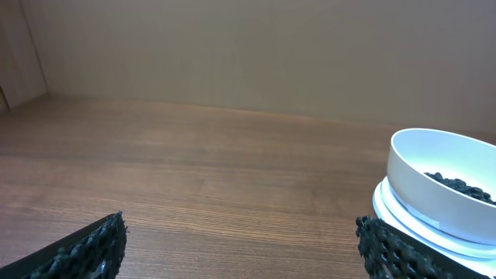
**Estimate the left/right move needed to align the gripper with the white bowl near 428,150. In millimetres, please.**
Should be 259mm right.

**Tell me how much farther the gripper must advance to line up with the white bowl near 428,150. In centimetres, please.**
The white bowl near 428,150: 24.6cm.

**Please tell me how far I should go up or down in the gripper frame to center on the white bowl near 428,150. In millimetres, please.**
The gripper should go 100mm down.

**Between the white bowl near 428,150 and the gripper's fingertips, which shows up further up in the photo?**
The white bowl near 428,150 is further up in the photo.

